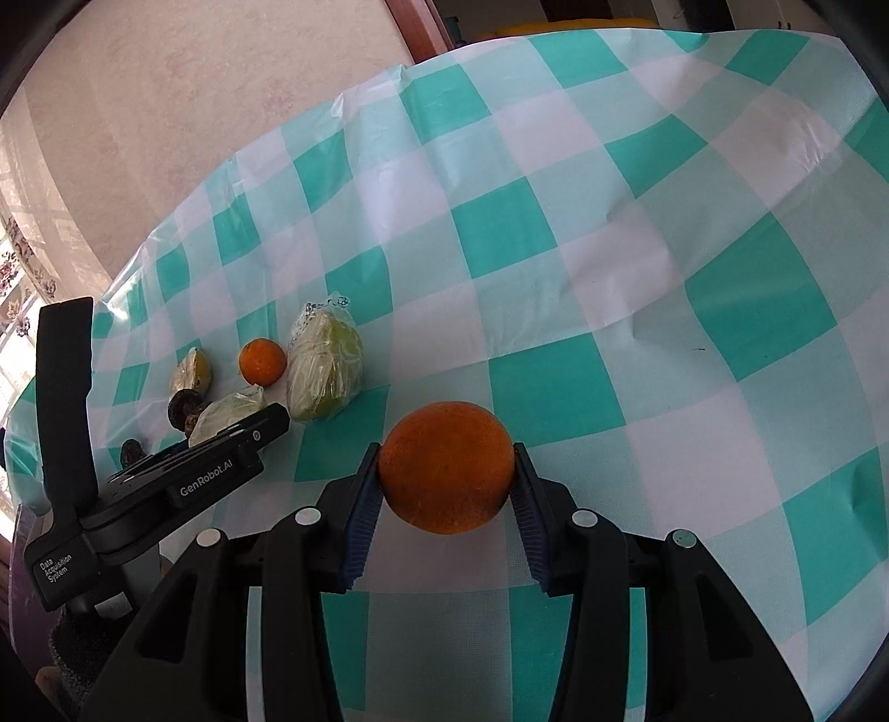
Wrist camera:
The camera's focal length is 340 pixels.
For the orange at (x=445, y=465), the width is 4 centimetres.
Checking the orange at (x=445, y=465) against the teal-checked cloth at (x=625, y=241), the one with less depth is the orange.
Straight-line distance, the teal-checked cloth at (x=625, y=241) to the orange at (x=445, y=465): 15 centimetres.
